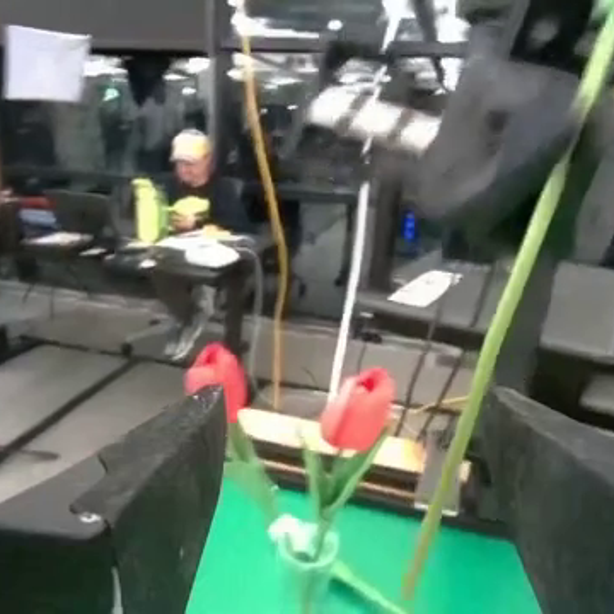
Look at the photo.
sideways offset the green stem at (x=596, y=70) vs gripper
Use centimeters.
right 10.1

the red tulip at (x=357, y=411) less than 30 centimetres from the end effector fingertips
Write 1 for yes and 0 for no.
1

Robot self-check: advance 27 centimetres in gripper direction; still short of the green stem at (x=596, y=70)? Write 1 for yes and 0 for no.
0

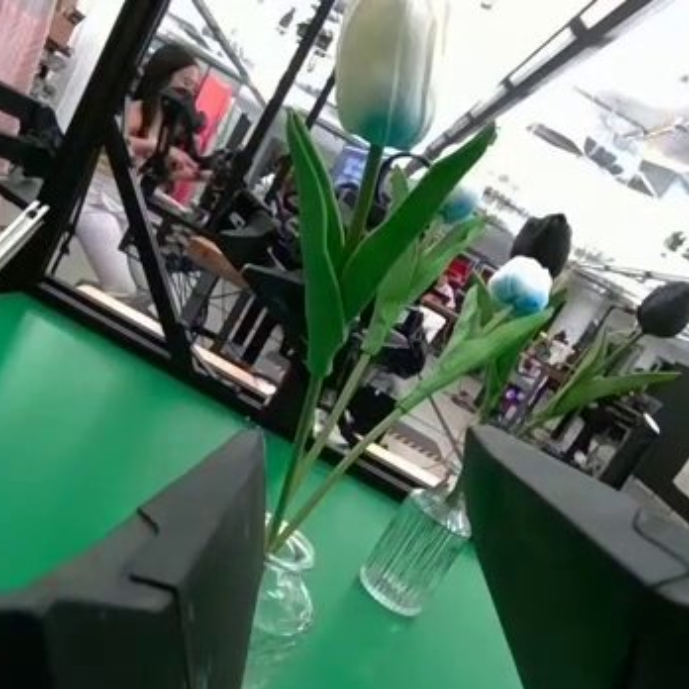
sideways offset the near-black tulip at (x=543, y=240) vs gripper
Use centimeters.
right 16.3

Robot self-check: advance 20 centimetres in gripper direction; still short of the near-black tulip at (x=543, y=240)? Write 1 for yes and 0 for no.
1

